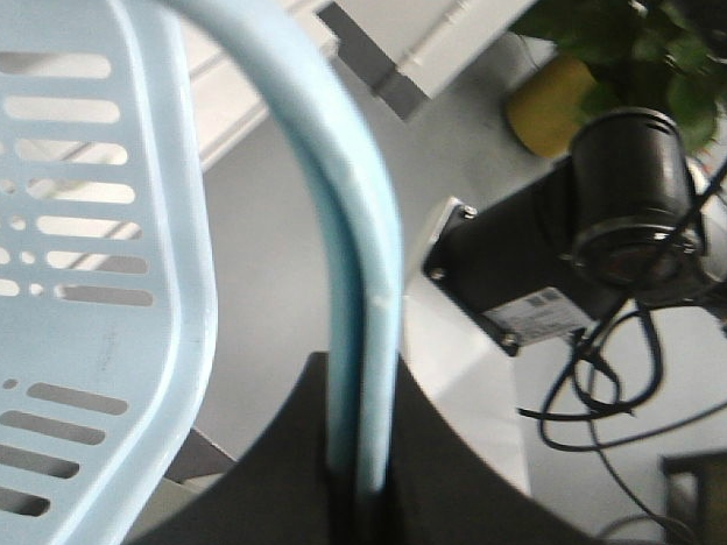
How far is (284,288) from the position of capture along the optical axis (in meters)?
1.242

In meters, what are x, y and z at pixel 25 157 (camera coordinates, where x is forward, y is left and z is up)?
(0.234, 0.139, 0.047)

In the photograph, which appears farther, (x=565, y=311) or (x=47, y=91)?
(x=565, y=311)

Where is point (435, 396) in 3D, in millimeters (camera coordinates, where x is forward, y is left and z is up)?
(351, -43, -74)

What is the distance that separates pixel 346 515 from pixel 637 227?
0.830 ft

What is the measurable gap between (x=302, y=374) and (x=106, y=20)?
0.168m

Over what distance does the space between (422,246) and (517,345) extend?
9.4 centimetres

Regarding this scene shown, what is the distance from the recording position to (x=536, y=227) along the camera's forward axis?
33.5cm

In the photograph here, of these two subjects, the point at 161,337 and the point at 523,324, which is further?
the point at 523,324

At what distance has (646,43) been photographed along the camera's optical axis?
4.562ft

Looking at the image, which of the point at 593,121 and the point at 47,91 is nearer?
the point at 47,91

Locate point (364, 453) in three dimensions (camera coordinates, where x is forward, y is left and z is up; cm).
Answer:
(8.3, 0.0, -2.6)

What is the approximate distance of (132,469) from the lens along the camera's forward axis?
235 millimetres

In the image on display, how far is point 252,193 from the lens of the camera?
129.0cm

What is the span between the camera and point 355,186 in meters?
0.074

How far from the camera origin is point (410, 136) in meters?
1.660

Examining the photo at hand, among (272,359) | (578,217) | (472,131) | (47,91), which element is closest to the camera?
(47,91)

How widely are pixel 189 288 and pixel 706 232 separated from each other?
256mm

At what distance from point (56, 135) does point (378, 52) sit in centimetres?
134.1

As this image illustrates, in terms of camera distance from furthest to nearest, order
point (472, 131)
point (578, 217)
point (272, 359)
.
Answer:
point (472, 131)
point (272, 359)
point (578, 217)

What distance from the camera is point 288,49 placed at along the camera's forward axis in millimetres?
68

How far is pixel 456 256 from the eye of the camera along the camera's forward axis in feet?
1.255

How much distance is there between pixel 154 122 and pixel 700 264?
267 millimetres
